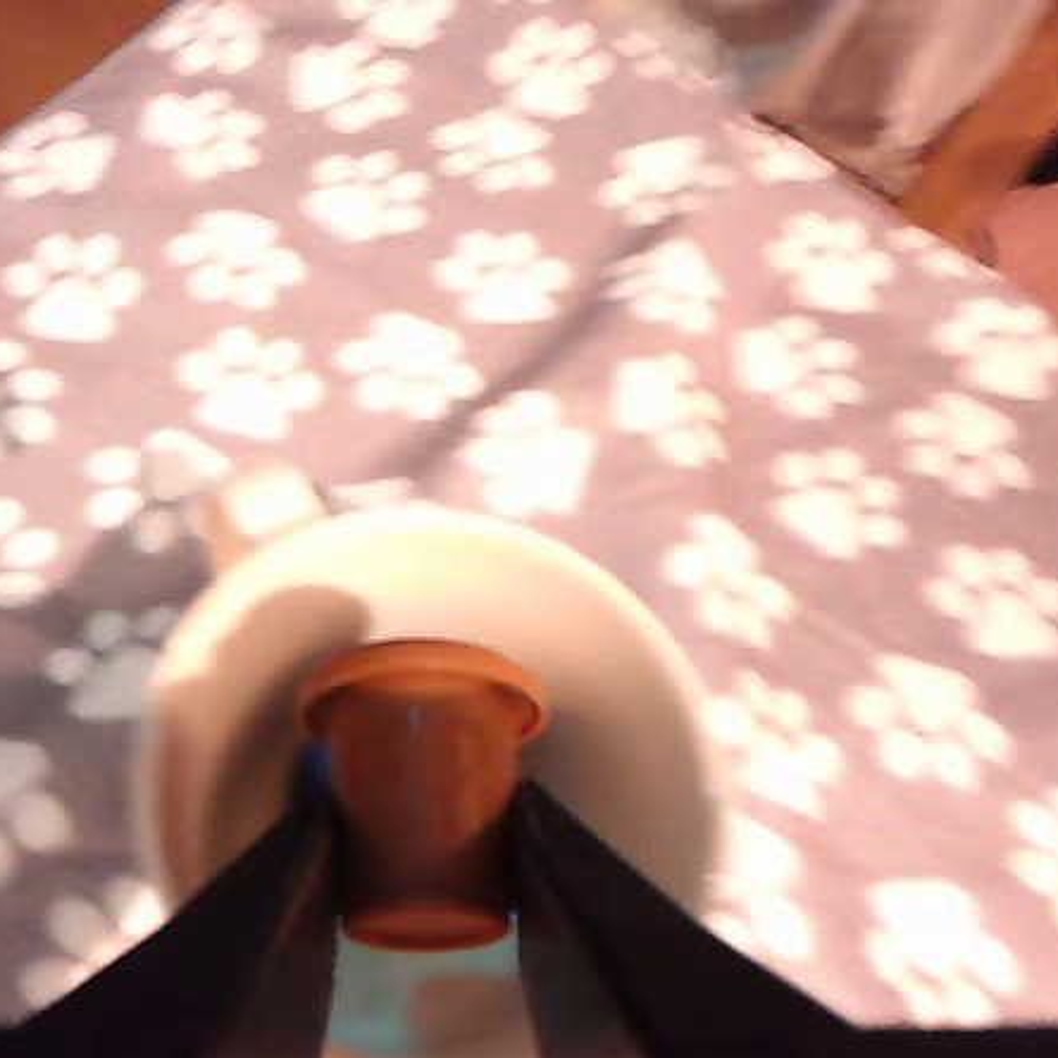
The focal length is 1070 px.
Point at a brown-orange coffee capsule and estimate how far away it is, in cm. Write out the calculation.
Pixel: (425, 725)
Endpoints: (424, 642), (424, 949)
Size in pixels = 949 − 642 = 307 px
True size ≈ 3.5 cm
Depth = focal length × true size ÷ size in pixels = 1070 × 3.5 ÷ 307 = 12.2 cm
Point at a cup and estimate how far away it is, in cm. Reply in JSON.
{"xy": [313, 584], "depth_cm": 16.6}
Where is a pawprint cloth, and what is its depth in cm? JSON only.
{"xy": [456, 251], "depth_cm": 29.0}
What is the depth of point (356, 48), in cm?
31.8
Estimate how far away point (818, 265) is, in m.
0.30
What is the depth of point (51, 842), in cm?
20.7
